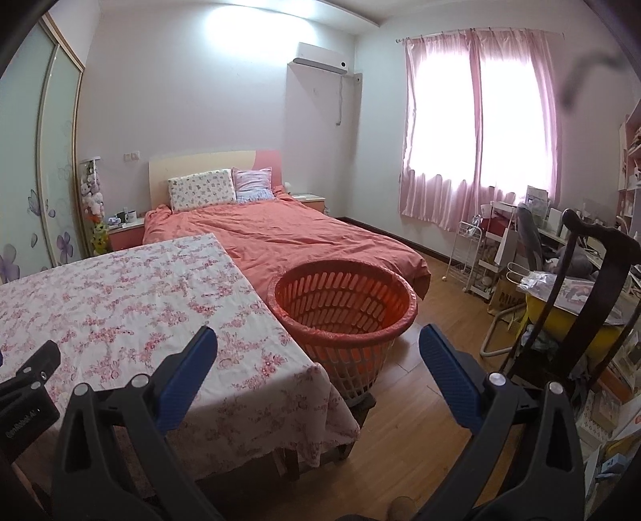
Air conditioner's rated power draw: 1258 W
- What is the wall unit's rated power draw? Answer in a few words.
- 1258 W
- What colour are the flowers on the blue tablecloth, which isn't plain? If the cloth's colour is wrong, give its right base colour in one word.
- White
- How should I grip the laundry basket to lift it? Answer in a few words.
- By its rim
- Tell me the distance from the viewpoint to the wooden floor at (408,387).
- 104.0 centimetres
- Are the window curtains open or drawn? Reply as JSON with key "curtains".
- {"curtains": "drawn"}
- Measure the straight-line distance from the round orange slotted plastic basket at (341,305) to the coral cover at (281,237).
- 97.0 centimetres
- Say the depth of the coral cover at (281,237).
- 150.3 centimetres
